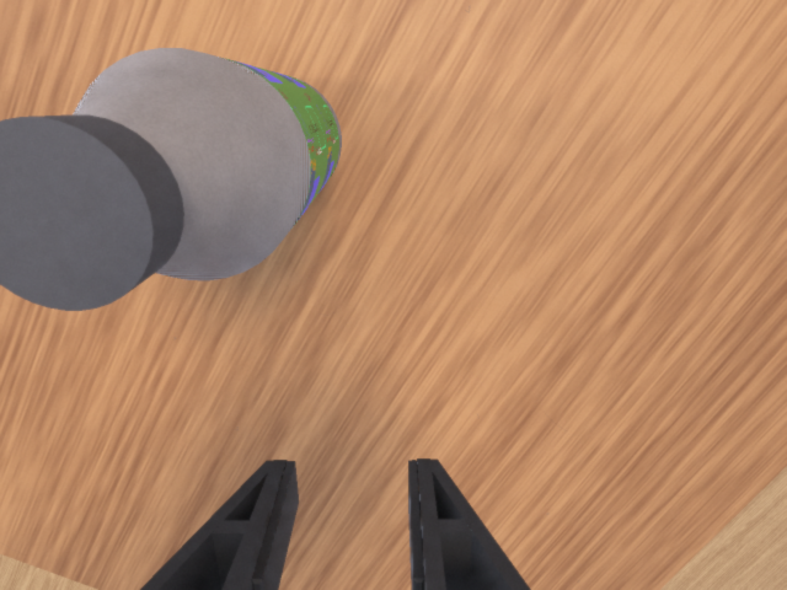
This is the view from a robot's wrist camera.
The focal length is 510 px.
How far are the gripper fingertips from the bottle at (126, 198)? 7.6 cm away.
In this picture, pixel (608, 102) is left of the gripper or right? Right!
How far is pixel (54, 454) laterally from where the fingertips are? Looks like 19.9 cm left.
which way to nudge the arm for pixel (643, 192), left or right Should be right.
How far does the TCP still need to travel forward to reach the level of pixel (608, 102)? 16.8 cm ahead.
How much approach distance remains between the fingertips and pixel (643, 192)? Roughly 16.8 cm.
